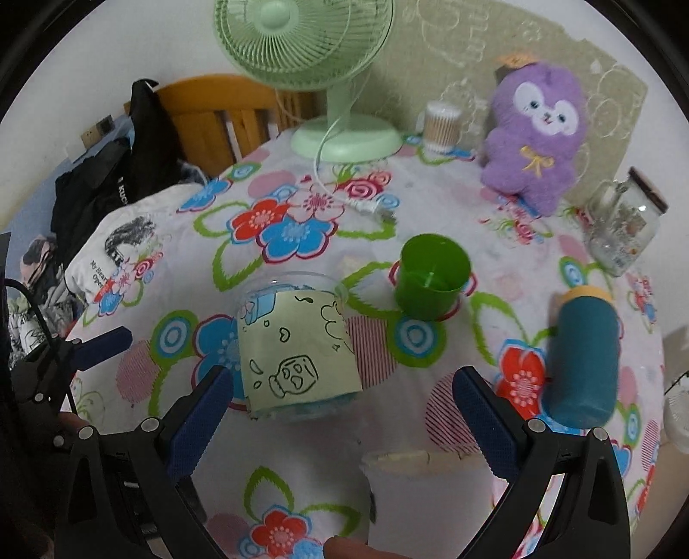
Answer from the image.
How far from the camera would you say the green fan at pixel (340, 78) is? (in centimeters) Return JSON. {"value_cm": 22.4}
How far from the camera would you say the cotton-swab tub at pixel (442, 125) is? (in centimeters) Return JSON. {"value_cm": 31.6}
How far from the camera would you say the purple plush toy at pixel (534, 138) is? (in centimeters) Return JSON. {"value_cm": 21.5}
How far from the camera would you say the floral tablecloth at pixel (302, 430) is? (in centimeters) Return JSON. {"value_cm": 15.8}
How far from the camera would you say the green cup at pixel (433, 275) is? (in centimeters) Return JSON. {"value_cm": 21.1}
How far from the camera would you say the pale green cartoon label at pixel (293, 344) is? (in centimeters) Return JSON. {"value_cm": 12.4}
